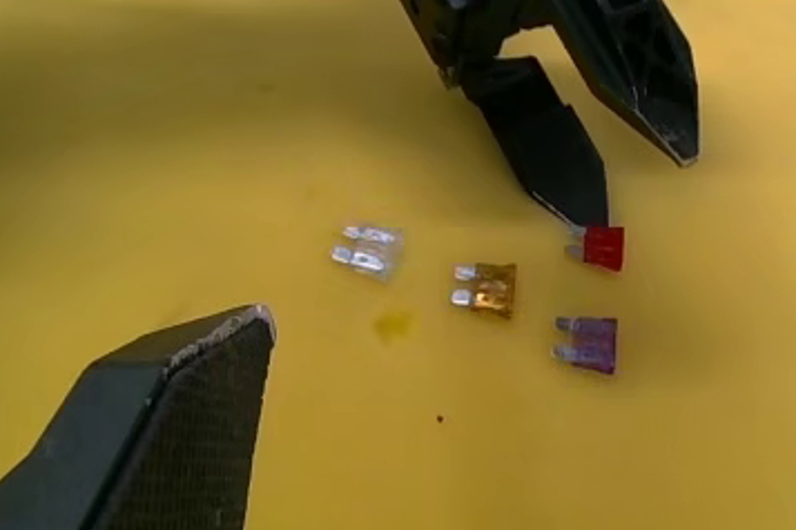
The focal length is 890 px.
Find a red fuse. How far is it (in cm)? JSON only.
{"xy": [598, 246], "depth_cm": 27.6}
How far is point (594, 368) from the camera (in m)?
0.249
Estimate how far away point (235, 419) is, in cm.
9.2
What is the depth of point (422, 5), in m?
0.264
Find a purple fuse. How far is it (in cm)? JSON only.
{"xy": [589, 350], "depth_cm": 25.1}
